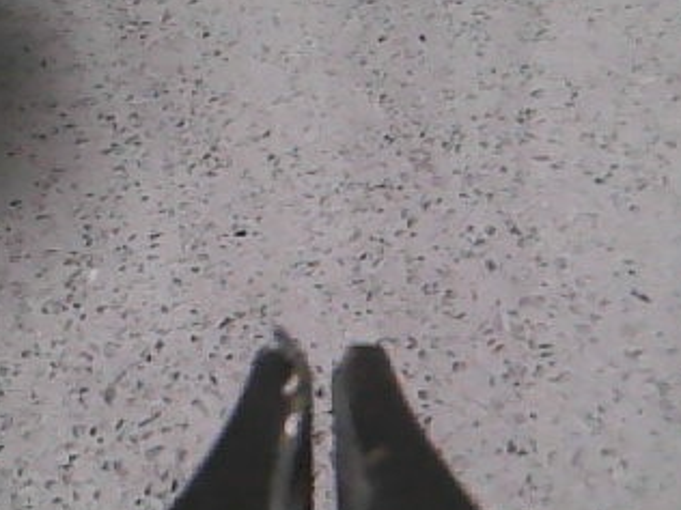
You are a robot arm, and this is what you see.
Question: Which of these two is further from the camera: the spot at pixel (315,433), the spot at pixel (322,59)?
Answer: The spot at pixel (322,59)

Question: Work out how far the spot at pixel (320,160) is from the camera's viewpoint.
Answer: 26.5cm

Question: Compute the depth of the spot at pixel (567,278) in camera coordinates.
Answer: 23.2cm

